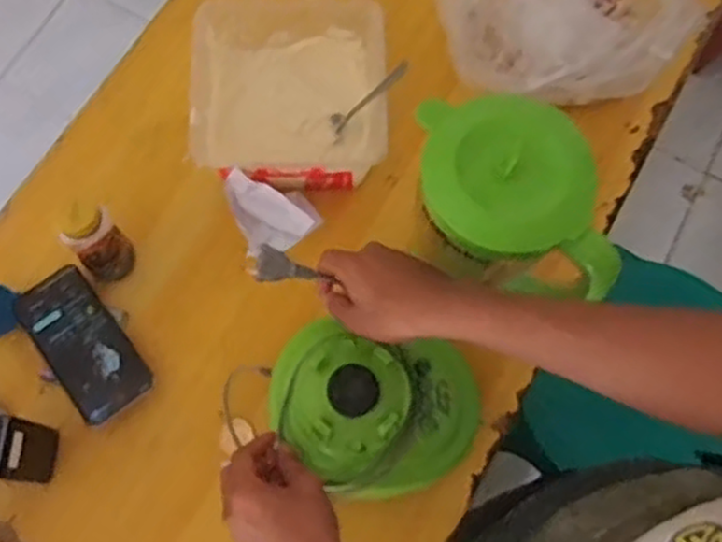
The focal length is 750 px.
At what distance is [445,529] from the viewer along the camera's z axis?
74.5cm

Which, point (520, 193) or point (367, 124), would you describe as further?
point (367, 124)

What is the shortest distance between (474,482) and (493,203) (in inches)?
12.27

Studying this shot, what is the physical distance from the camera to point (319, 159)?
2.686 ft

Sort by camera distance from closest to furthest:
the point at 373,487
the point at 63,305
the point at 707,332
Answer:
1. the point at 707,332
2. the point at 373,487
3. the point at 63,305

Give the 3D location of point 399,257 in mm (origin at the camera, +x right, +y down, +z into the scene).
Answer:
(30, -11, 596)

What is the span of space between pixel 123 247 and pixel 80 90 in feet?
3.27

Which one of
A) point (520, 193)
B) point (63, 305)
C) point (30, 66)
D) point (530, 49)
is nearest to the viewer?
point (520, 193)

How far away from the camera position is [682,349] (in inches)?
18.12

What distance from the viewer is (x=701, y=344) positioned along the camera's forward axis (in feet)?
1.49

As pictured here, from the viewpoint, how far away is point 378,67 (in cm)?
83.3

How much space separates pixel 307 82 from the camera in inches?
32.66

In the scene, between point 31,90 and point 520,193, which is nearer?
point 520,193

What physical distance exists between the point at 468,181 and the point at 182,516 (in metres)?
0.42

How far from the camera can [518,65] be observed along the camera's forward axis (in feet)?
2.69

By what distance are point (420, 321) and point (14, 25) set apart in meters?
1.47

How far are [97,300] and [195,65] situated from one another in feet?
0.88

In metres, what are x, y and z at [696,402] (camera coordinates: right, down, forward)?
(0.202, 0.079, 0.461)

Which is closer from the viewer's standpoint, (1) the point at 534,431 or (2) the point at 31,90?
(1) the point at 534,431

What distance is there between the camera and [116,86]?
0.86 meters

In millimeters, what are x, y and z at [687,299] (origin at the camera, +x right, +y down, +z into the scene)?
(463, 40, 1085)

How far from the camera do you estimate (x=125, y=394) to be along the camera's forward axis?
727 millimetres

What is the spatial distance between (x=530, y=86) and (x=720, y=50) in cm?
100.0
